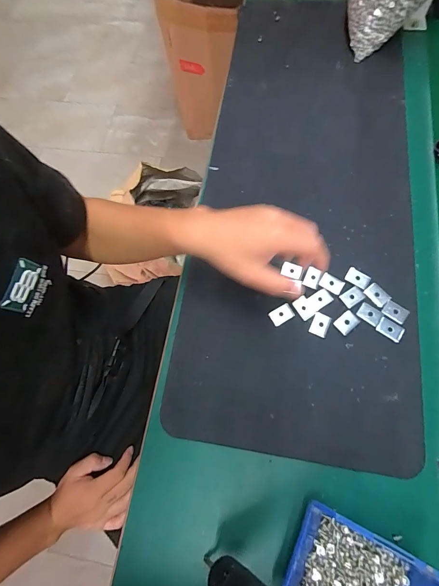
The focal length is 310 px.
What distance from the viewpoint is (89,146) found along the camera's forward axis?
1.498 meters

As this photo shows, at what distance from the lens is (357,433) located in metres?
0.359

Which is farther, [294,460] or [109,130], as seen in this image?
[109,130]

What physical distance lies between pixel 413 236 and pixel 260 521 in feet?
1.319

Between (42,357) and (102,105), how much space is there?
167.9 centimetres

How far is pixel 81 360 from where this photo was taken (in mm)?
443

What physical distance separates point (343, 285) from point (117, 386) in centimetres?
37.8

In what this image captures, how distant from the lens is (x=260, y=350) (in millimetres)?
401

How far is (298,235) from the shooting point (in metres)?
0.305

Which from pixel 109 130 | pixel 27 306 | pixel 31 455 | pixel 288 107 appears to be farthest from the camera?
pixel 109 130

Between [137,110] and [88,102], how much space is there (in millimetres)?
286

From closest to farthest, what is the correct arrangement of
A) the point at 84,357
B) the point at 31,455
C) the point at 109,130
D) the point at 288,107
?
1. the point at 31,455
2. the point at 84,357
3. the point at 288,107
4. the point at 109,130

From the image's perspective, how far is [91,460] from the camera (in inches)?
19.91

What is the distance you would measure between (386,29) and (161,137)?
3.822ft

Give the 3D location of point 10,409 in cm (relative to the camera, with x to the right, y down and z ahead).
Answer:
(-19.0, 10.5, 30.4)

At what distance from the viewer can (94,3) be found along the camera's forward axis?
1.859 meters

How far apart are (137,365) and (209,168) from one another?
0.344 m

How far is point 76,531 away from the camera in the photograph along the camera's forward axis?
1.084 m

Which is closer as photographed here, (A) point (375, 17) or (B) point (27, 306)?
(B) point (27, 306)

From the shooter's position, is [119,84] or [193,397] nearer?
[193,397]

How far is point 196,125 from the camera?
140.2 cm

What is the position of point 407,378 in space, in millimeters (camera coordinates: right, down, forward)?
(223, 99, 368)

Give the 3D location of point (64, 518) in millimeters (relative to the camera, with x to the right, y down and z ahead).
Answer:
(-218, 318, 478)
